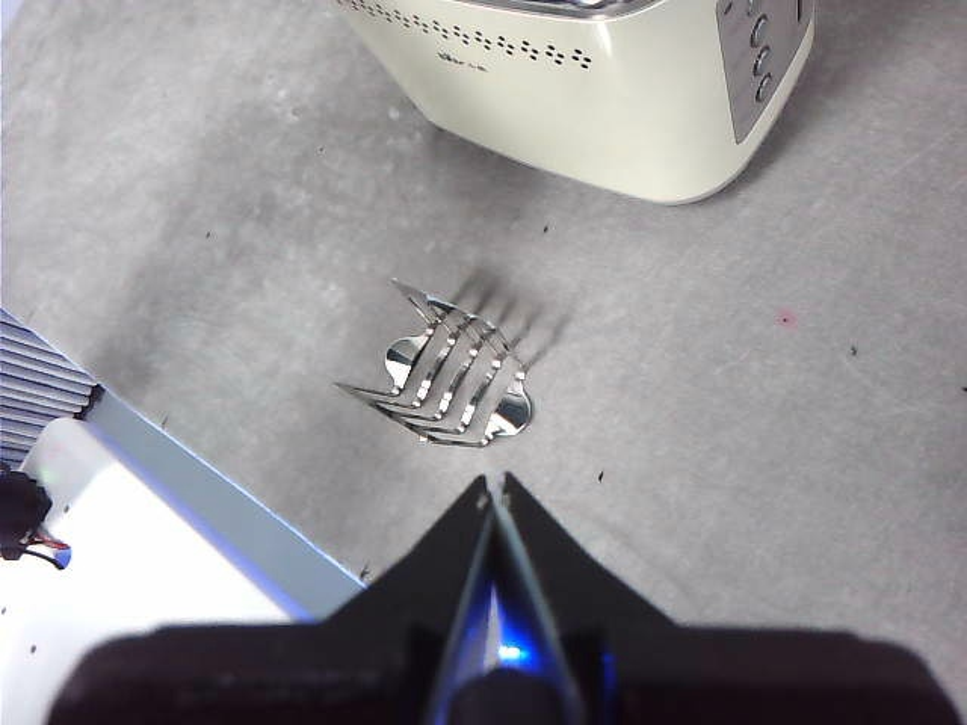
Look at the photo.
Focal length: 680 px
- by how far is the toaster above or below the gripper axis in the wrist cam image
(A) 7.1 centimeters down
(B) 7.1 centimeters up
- (B) 7.1 centimeters up
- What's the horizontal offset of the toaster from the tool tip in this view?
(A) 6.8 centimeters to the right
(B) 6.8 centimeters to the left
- (A) 6.8 centimeters to the right
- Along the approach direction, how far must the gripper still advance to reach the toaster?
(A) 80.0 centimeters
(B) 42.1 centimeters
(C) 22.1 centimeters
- (C) 22.1 centimeters
